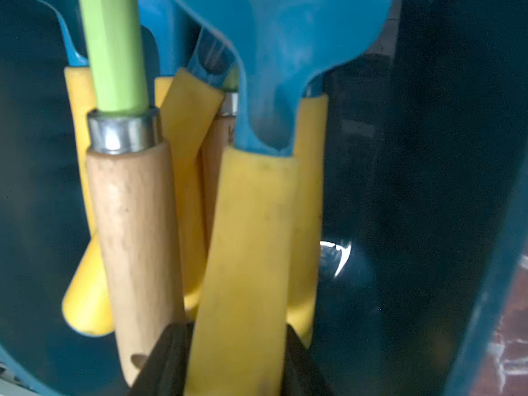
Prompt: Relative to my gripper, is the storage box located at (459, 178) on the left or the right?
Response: Going by the photo, right.

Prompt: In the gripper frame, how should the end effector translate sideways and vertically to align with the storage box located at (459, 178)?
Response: Move the gripper 6.0 cm to the right and 4.9 cm up.

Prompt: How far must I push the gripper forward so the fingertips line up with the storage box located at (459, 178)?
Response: Close to 0.8 cm.

